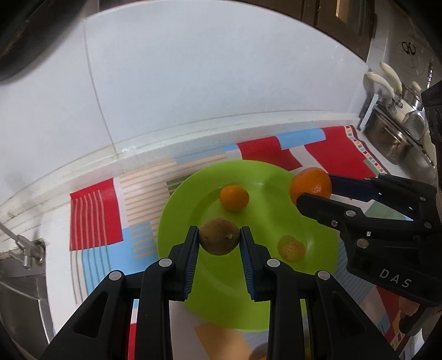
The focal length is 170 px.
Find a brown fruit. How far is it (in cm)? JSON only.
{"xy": [219, 235], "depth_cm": 10.3}
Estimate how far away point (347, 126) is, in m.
0.382
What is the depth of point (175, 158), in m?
0.246
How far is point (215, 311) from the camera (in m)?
0.127
